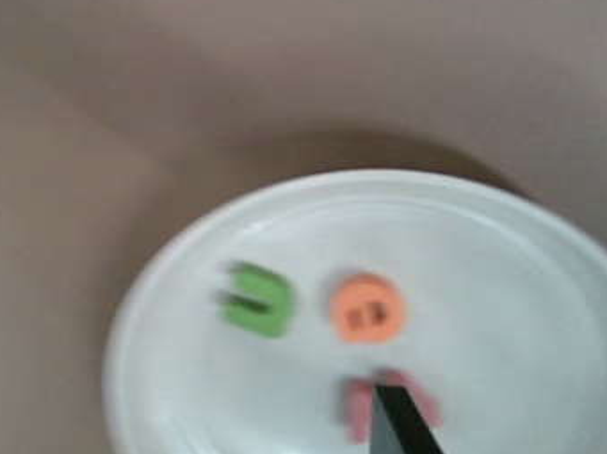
Question: Is the beige plate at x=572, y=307 positioned to the left or right of the gripper in this frame?
a. right
b. left
Answer: a.

